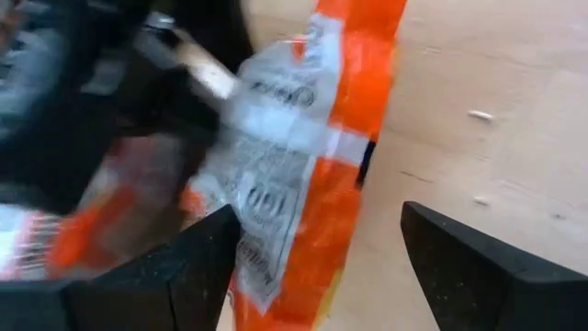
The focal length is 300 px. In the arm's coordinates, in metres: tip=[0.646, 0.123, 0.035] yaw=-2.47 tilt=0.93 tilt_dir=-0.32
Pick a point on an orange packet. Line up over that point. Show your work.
Orange packet: pixel (303, 175)
Going straight down, the gripper lands at: (321, 217)
Offset right in the picture ≈ 0.012 m (measured parallel to the ground, though from here the point appears left of the landing spot)
Offset up in the picture ≈ 0.005 m
Picture right, in the arm's axes = (cos(yaw), sin(yaw)) = (cos(-2.47), sin(-2.47)) = (-0.783, -0.622)
Picture up, in the arm's axes = (-sin(yaw), cos(yaw)) = (0.622, -0.783)
Move = offset right × picture right + offset up × picture up = 0.012 × (-0.783, -0.622) + 0.005 × (0.622, -0.783) = (-0.006, -0.011) m
Goal = tip + move = (0.646, 0.123) + (-0.006, -0.011) = (0.640, 0.112) m
Length of the move = √((-0.006)² + (-0.011)²) = 0.013 m
Already lined up (within 0.02 m)? 0.013 < 0.02, so yes
